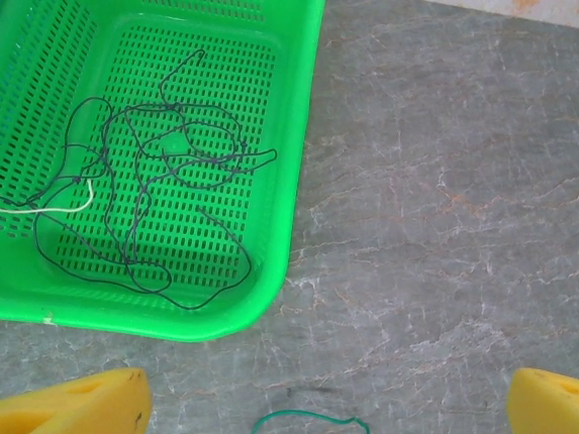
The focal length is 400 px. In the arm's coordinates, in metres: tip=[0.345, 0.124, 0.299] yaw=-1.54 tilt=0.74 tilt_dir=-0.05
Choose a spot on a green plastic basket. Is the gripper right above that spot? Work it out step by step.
Green plastic basket: at (68, 50)
Going straight down, the gripper lands at: (306, 362)
Error right in the picture ~ -0.233 m
Error up in the picture ~ 0.286 m
Picture right, in the arm's axes = (cos(yaw), sin(yaw)) = (cos(-1.54), sin(-1.54)) = (0.031, -1.000)
Picture up, in the arm's axes = (-sin(yaw), cos(yaw)) = (1.000, 0.031)
Move = error right * picture right + error up * picture up = -0.233 * (0.031, -1.000) + 0.286 * (1.000, 0.031) = (0.279, 0.242) m
Goal = tip + move = (0.345, 0.124) + (0.279, 0.242) = (0.624, 0.366) m
Length of the move = sqrt(0.279**2 + 0.242**2) = 0.369 m
Lined up (within 0.02 m)? 0.369 >= 0.02, so no
